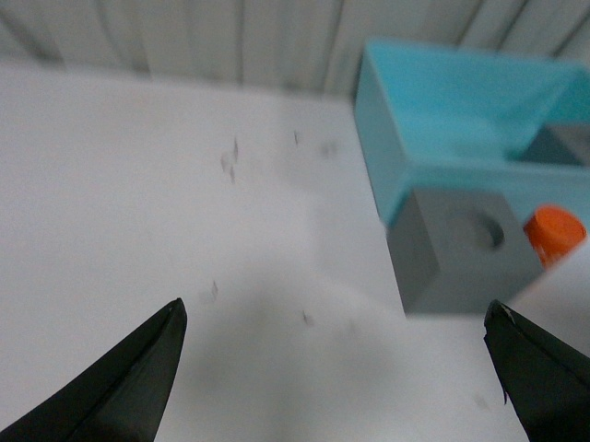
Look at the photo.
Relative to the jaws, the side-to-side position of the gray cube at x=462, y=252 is 13 cm right.
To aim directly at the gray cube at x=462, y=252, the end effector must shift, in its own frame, down.
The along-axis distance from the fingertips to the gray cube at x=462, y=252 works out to 17 cm.
